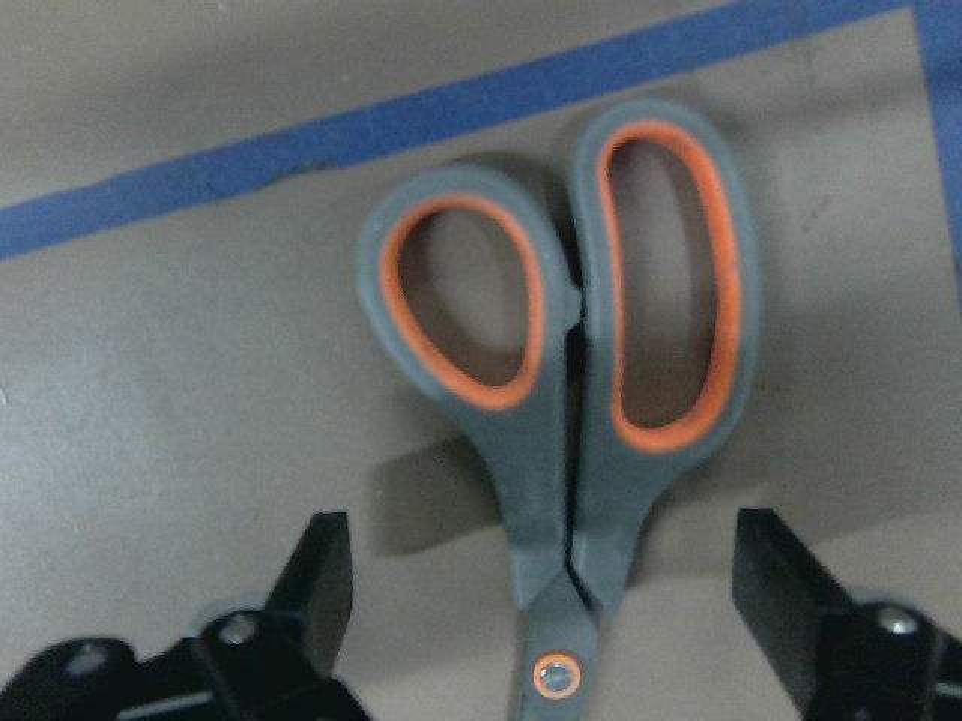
The end effector reaches the scissors at [573, 555] with its fingertips after moving 0.2 in to the right, 0.1 in down and 0.3 in back.
